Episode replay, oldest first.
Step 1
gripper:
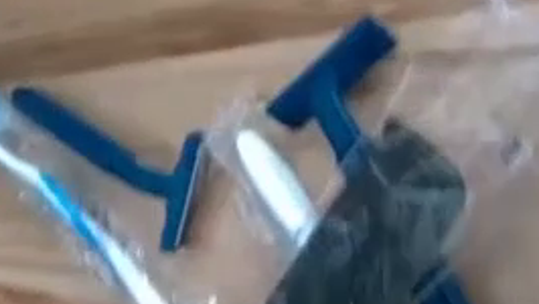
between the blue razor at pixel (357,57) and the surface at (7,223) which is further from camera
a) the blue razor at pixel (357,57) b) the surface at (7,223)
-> b
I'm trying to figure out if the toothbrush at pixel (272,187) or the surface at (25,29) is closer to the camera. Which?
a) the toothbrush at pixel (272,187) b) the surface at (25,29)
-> a
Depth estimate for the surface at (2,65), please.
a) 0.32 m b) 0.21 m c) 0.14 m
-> a
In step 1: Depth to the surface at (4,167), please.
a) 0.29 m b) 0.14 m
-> a
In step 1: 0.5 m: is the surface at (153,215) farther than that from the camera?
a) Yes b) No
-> b
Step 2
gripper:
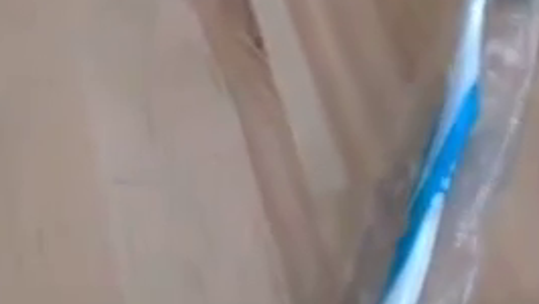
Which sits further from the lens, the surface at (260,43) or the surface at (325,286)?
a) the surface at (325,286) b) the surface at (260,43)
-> b
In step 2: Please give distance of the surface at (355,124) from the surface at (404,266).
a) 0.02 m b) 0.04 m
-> b
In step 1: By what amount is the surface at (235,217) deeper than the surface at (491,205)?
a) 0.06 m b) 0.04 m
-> a
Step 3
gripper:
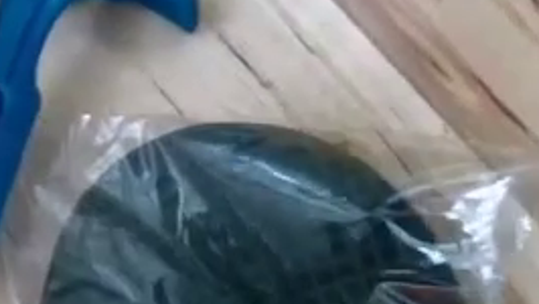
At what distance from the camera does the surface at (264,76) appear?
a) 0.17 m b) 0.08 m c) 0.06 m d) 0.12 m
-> b
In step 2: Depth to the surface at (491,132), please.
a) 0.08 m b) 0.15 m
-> b
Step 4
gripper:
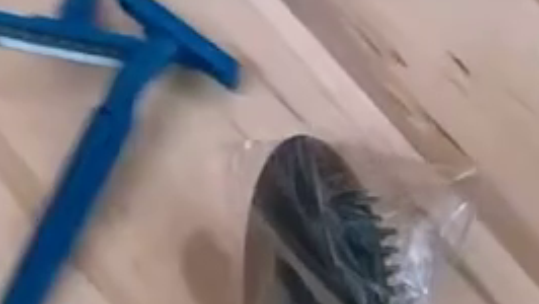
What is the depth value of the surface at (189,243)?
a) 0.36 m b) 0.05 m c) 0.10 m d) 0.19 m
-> d
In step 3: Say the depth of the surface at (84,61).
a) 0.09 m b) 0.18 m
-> a
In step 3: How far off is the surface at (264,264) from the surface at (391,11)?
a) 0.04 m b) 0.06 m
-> a
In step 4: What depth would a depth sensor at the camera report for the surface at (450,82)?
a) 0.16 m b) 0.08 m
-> a
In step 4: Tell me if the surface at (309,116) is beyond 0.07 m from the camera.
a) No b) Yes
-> b
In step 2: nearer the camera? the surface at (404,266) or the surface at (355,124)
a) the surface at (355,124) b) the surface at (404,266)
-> b
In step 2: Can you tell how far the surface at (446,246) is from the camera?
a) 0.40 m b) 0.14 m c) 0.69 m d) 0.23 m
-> b
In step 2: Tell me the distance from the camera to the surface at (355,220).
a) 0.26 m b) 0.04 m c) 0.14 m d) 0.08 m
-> c
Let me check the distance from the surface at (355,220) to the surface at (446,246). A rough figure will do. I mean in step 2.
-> 0.02 m.
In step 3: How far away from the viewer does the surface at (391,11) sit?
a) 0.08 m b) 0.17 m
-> a
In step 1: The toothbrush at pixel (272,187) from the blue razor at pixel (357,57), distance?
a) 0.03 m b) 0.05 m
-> b
